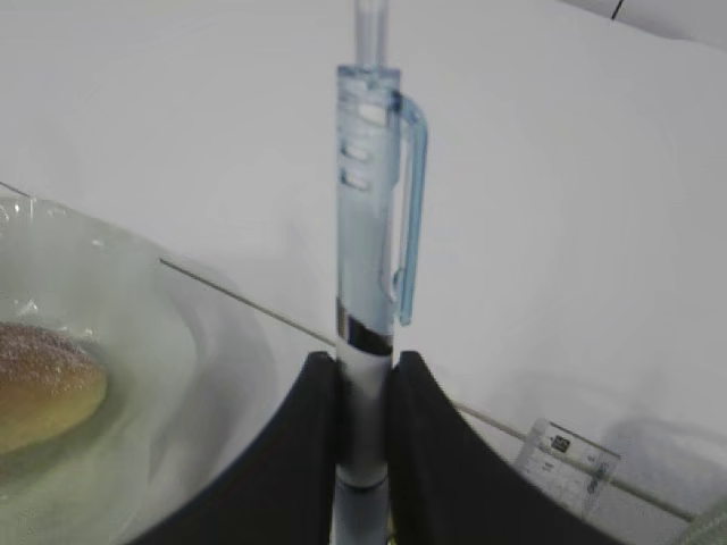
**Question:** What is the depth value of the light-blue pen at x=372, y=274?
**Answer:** about 10.2 cm

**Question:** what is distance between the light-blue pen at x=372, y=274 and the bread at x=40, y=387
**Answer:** about 22.5 cm

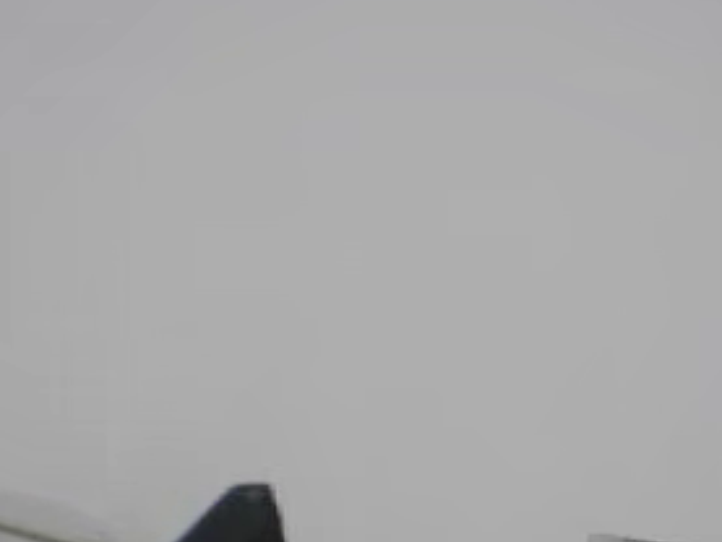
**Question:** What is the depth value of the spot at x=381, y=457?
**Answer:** about 37.7 cm

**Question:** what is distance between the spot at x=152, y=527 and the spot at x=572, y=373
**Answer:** about 13.1 cm

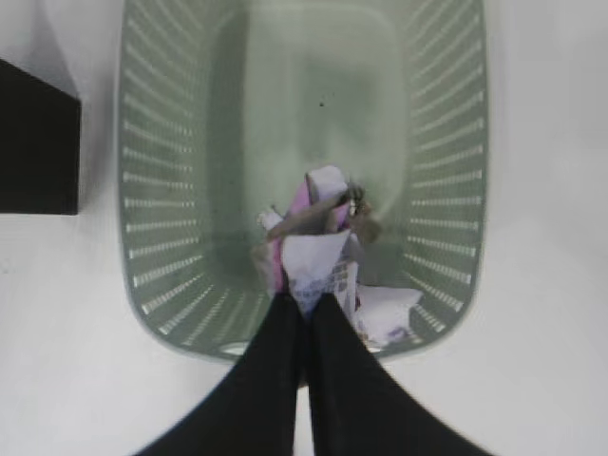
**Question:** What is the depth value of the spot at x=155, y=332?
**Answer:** about 19.2 cm

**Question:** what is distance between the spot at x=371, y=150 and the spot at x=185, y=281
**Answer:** about 13.3 cm

